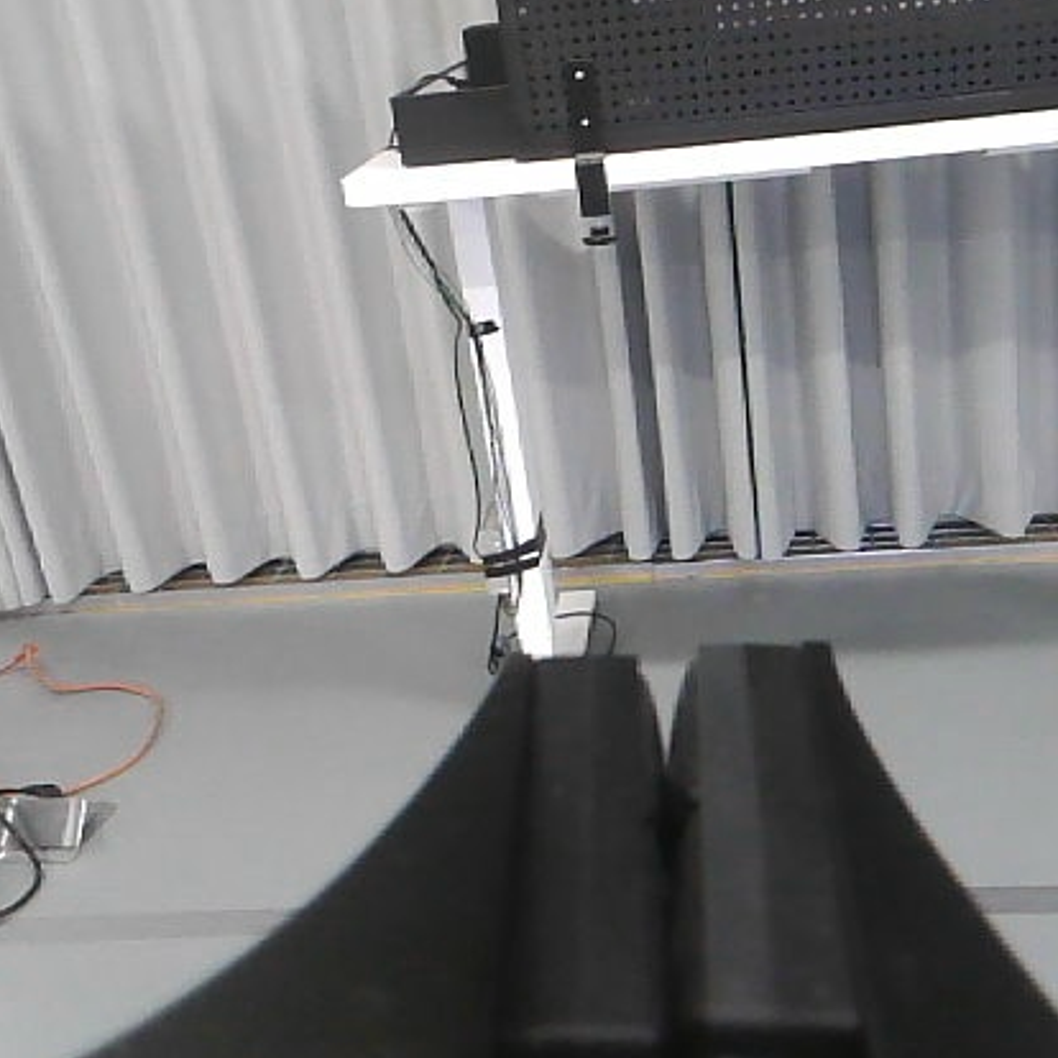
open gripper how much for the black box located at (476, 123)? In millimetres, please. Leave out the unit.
68
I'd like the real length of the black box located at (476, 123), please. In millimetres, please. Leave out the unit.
122
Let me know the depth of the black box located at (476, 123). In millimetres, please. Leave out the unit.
1267
